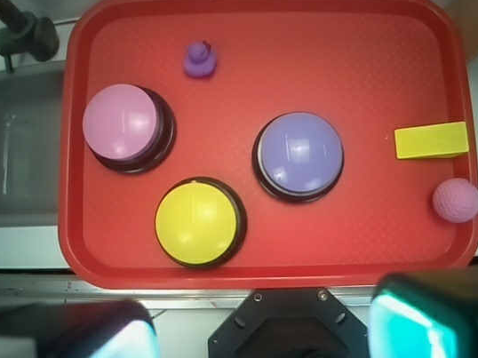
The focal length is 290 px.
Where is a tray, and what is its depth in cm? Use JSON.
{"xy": [263, 266], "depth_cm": 28.5}
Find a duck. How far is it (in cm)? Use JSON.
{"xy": [200, 59], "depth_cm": 27.6}
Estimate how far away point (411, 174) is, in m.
0.295
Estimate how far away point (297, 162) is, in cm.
26.1
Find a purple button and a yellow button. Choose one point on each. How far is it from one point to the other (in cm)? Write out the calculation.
Purple button: pixel (298, 155), depth ≈ 26.0 cm
Yellow button: pixel (199, 222), depth ≈ 24.9 cm
Offset in the image plane ≈ 10.4 cm
Depth offset = 26.0 - 24.9 = 1.1 cm
Total distance = √(offset in the image plane² + depth offset²) = √(10.4² + 1.1²) = 10.5 cm
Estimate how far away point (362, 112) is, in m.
0.296
